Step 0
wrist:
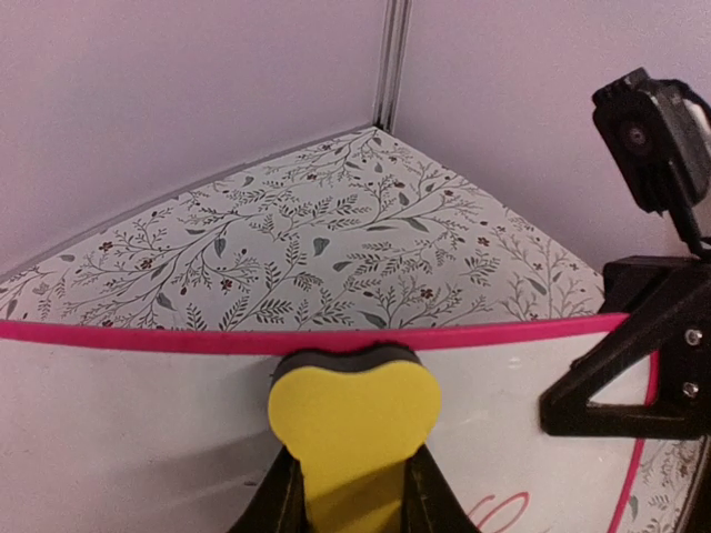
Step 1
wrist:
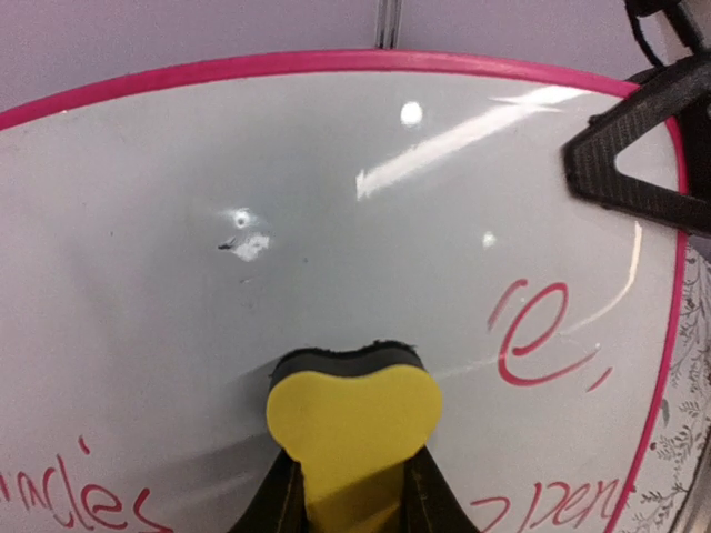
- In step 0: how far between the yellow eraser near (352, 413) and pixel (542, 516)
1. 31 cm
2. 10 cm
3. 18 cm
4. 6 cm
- 2
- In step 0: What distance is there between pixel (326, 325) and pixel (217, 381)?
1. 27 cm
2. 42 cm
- 1
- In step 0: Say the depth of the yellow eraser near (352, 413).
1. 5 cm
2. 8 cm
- 2
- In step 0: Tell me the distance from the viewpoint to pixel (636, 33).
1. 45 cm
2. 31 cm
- 2
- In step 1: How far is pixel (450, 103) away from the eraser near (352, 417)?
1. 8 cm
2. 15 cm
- 1
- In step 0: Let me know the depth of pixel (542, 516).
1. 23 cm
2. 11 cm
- 2
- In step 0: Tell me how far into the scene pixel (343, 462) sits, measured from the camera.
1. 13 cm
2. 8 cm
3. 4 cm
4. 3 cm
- 2
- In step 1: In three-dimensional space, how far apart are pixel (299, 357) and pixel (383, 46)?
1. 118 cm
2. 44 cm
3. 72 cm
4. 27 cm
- 3
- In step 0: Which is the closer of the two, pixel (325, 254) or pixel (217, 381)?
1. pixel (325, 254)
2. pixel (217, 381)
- 2
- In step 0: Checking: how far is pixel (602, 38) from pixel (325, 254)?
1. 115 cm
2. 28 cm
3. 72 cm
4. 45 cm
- 4
